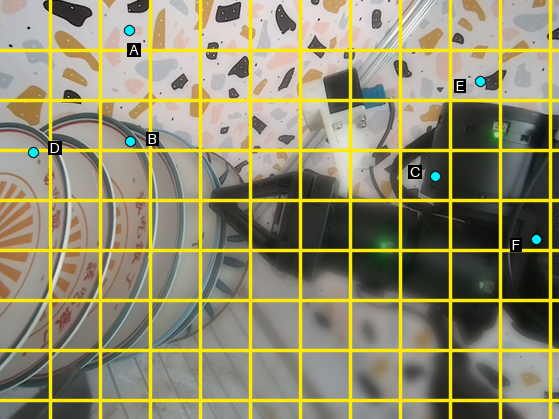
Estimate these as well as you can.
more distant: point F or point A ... point A
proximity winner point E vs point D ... point D
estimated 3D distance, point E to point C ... 62.1 centimeters
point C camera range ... 22.8 centimeters
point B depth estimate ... 26.6 centimeters
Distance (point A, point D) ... 28.1 centimeters
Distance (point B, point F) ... 28.3 centimeters
